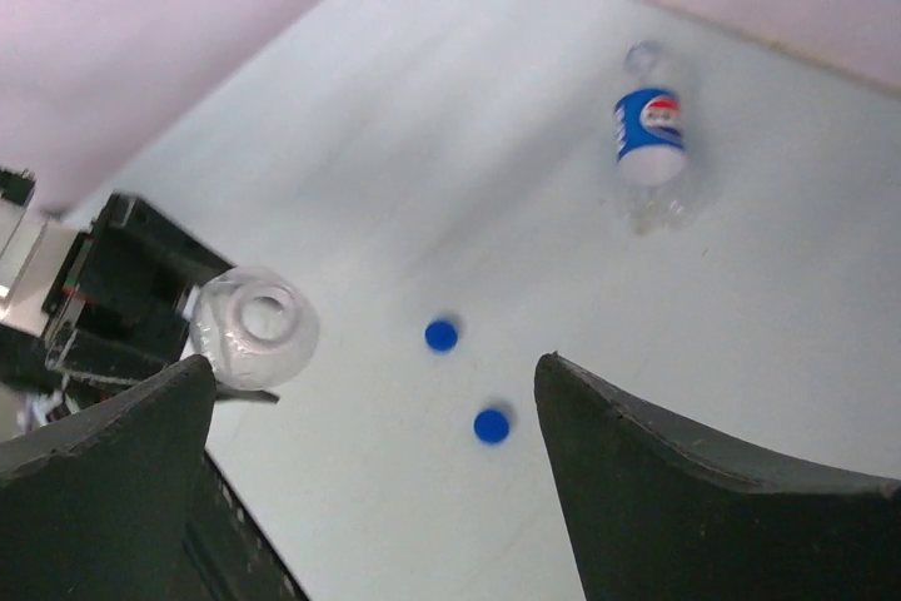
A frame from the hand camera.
Pushing the blue cap located at (493, 422) in a straight line until it touches the bottle located at (254, 322): which way does the blue cap located at (493, 422) travel in the camera's view, left or right?

left

After a 90-degree clockwise rotation of the image, is the blue cap located at (493, 422) positioned below or above the bottle located at (254, 322)?

below

Suppose a depth-based mist overlay is applied to the picture. Which of the bottle located at (254, 322) or the blue cap located at (493, 422) would be hidden more by the mist?

the blue cap

